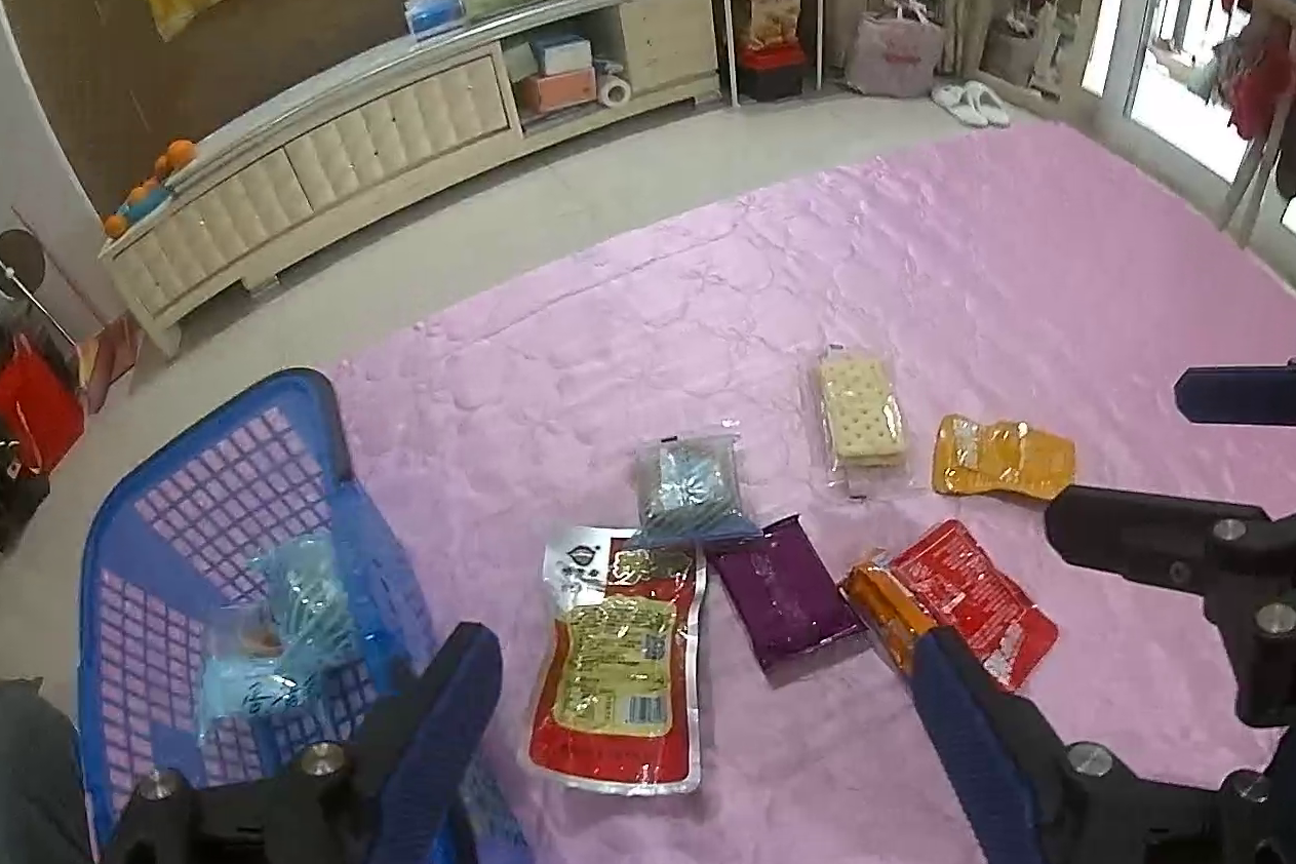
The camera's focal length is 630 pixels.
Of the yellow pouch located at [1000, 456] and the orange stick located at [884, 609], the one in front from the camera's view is the orange stick.
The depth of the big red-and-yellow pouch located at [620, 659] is 285 mm.
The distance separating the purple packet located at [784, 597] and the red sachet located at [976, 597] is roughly 98 mm.
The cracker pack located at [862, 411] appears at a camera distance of 352 mm.
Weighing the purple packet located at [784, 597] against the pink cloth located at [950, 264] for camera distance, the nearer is the purple packet.
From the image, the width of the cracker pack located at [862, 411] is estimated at 49 mm.
